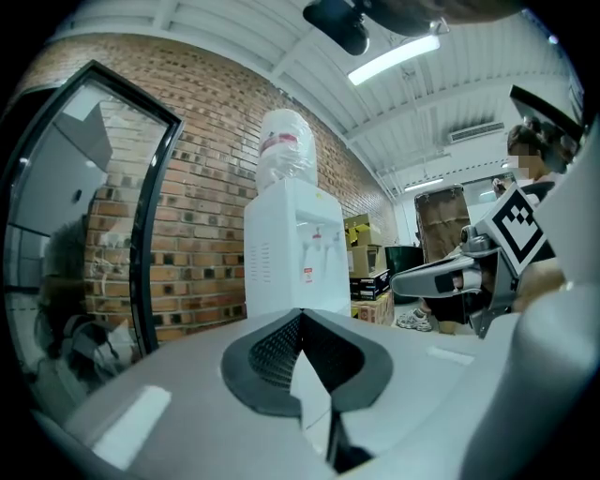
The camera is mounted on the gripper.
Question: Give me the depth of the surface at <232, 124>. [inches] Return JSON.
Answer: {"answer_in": 27.6}

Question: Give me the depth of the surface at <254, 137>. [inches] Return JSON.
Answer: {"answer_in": 31.9}

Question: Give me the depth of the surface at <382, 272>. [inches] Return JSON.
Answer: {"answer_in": 42.5}

